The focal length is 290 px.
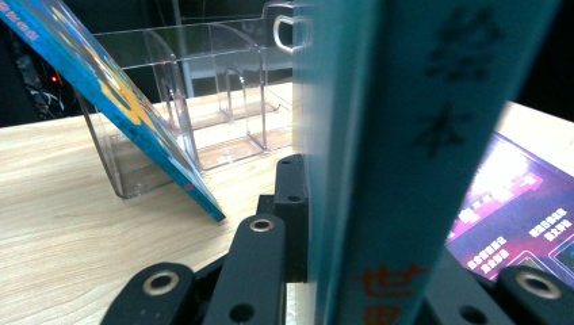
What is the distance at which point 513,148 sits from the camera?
0.244 meters

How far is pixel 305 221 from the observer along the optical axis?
84mm

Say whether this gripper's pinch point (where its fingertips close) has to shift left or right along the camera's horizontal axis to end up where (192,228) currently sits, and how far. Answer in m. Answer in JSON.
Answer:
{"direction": "left", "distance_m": 0.092}

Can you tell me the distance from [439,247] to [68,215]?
0.315 metres

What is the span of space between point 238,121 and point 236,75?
10.3 centimetres

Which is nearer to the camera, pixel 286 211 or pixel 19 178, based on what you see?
pixel 286 211

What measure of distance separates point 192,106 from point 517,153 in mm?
417

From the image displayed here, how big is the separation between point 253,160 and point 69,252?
18.8 centimetres

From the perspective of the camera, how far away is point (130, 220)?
261 millimetres

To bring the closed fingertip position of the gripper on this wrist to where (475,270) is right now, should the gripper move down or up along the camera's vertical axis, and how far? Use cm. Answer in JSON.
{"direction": "down", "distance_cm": 6.1}

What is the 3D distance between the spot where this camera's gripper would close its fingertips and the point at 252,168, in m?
0.220

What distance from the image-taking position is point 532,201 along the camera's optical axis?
8.21 inches

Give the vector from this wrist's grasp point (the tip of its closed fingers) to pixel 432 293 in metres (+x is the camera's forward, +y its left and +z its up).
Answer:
(-0.060, -0.016, -0.017)

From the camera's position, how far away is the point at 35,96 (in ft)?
4.459

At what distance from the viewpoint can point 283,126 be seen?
41.0cm

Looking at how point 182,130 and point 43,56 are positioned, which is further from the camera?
point 182,130

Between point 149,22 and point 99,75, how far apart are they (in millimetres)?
1424

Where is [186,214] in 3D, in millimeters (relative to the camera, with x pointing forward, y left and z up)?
(268, 92, -47)

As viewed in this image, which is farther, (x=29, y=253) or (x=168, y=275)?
(x=29, y=253)

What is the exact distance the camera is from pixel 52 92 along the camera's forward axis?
1.498m

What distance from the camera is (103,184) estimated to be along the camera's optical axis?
301 mm

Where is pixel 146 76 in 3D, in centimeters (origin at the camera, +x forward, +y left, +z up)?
(152.7, 73.2, 45.4)

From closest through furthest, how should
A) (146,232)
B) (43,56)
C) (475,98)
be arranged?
(475,98) < (43,56) < (146,232)

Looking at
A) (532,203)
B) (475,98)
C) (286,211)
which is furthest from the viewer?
(532,203)

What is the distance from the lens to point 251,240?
0.070 m

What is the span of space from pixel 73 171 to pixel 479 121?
0.387m

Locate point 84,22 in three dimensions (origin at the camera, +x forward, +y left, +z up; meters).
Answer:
(1.476, 1.026, 0.715)
